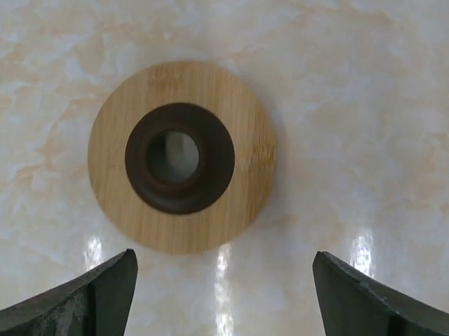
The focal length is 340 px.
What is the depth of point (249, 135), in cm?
20.8
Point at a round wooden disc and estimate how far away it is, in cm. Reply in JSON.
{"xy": [201, 84], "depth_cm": 20.8}
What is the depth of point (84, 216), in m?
0.23
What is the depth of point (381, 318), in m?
0.09
